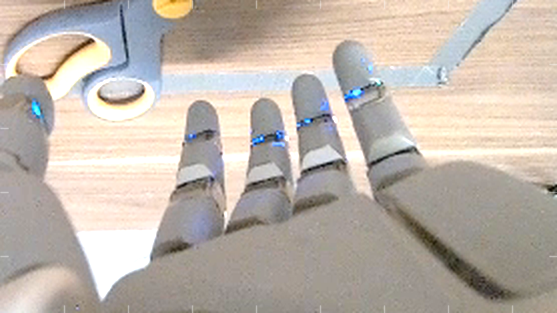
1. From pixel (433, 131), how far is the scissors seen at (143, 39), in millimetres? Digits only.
252
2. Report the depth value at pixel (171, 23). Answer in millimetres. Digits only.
197
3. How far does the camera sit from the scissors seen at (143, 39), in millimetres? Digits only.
201
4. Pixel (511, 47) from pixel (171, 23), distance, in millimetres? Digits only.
201
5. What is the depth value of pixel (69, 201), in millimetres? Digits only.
388
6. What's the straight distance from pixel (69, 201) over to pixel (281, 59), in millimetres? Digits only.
251
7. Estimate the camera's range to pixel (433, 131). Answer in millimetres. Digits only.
379
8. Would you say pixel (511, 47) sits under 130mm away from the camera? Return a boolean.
false
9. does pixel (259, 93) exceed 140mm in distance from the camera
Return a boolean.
true
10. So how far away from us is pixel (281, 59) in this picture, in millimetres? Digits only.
259
